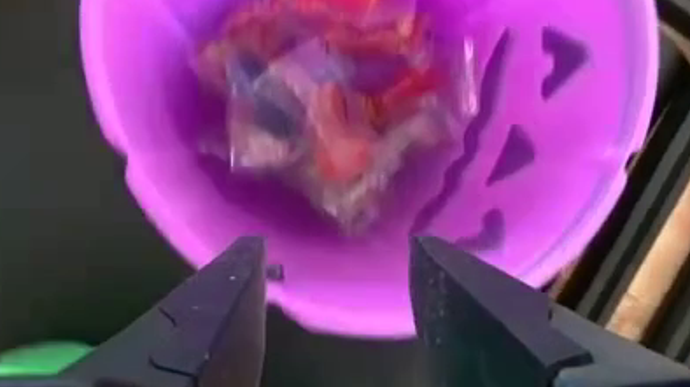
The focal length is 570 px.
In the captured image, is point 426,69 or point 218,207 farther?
point 426,69

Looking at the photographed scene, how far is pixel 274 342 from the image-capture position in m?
0.299

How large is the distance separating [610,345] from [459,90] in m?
0.229

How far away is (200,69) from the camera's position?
27.2cm

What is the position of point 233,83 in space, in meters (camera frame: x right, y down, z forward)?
(-0.052, -0.052, 0.261)

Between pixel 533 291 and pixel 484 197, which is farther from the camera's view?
pixel 484 197

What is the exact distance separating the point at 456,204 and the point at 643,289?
152 millimetres

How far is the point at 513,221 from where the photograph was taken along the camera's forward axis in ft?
0.709

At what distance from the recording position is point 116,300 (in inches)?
11.24

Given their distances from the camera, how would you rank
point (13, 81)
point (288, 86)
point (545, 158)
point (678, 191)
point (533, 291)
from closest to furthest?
point (533, 291), point (545, 158), point (288, 86), point (13, 81), point (678, 191)

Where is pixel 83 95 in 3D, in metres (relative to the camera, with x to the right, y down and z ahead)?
(-0.135, -0.050, 0.278)

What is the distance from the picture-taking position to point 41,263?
0.278 meters

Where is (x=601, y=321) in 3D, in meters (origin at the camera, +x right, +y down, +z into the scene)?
(0.137, 0.068, 0.323)

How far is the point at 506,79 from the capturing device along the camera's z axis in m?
0.258

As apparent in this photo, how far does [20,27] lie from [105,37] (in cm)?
15.2

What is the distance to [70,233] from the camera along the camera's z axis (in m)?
0.280

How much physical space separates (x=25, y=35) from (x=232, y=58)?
0.361ft

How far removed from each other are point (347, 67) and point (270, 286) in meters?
0.131

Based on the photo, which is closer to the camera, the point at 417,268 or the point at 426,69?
the point at 417,268

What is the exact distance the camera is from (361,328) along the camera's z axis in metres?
0.173

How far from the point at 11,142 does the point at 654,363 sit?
294mm

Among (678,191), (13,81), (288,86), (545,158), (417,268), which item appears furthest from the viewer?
(678,191)

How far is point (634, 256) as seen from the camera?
323 millimetres
